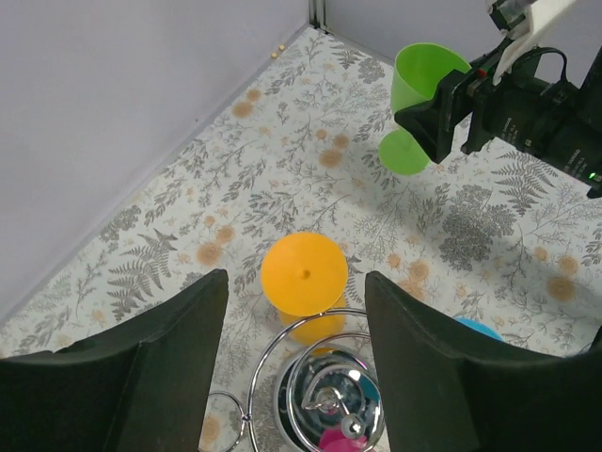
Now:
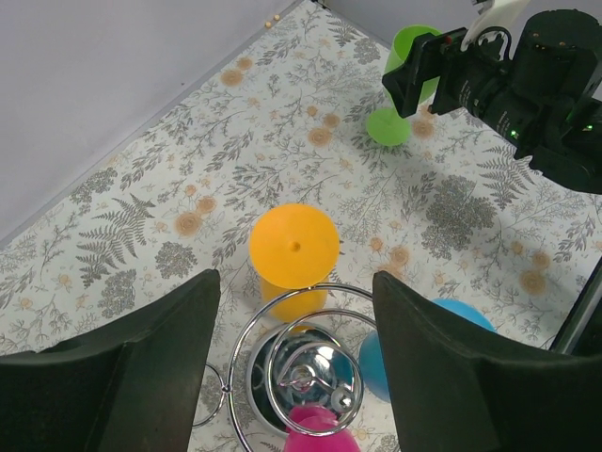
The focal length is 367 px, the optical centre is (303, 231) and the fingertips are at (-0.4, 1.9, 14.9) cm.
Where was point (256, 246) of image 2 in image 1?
[267, 276]
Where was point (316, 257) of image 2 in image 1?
[326, 283]
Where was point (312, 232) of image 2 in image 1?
[321, 258]
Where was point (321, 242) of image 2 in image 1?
[329, 268]
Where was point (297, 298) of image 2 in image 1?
[315, 322]
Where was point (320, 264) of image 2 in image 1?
[330, 289]
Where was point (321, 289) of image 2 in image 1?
[334, 314]
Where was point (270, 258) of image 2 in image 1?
[281, 287]
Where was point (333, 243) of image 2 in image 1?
[342, 268]
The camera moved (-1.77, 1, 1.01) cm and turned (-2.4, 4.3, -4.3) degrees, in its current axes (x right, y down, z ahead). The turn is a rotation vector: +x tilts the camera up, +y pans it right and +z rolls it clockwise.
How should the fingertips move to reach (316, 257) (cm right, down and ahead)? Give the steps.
In image 1: (326, 283)
Lens distortion: small
Without the rotation = (326, 283) rotated by (2.4, -4.3, 4.3) degrees = (295, 268)
Shift in x = 295 - 316 = -21 px
Pixels from centre = 295 - 303 = -8 px
Depth = (focal length · move right - pixels from centre · move ahead) / shift = (367 · (-1.77) - (-8) · 1.01) / (-21) = (-649.59 - (-8.08)) / (-21) = -641.51 / (-21) = 30.5 cm
Right of the camera = (x - centre x) · depth / focal length = (316 - 303) · 30.5 / 367 = 1.1 cm
Down from the camera = (y - centre y) · depth / focal length = (257 - 231) · 30.5 / 367 = 2.2 cm
From the fingertips = (right, down, depth) - fingertips = (1.1, 2.2, 30.5) - (-0.4, 1.9, 14.9) = (1.5, 0.3, 15.6) cm
Would the fingertips close on that exact spot? no
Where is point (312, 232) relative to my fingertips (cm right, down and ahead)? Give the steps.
In image 1: (321, 258)
Lens distortion: small
Without the rotation = (321, 258) rotated by (2.4, -4.3, 4.3) degrees = (292, 243)
Shift in x = 292 - 312 = -20 px
Pixels from centre = 292 - 303 = -11 px
Depth = (focal length · move right - pixels from centre · move ahead) / shift = (367 · (-1.77) - (-11) · 1.01) / (-20) = (-649.59 - (-11.11)) / (-20) = -638.48 / (-20) = 31.9 cm
Right of the camera = (x - centre x) · depth / focal length = (312 - 303) · 31.9 / 367 = 0.8 cm
Down from the camera = (y - centre y) · depth / focal length = (232 - 231) · 31.9 / 367 = 0.1 cm
From the fingertips = (right, down, depth) - fingertips = (0.8, 0.1, 31.9) - (-0.4, 1.9, 14.9) = (1.2, -1.8, 17.0) cm
Would the fingertips close on that exact spot? no
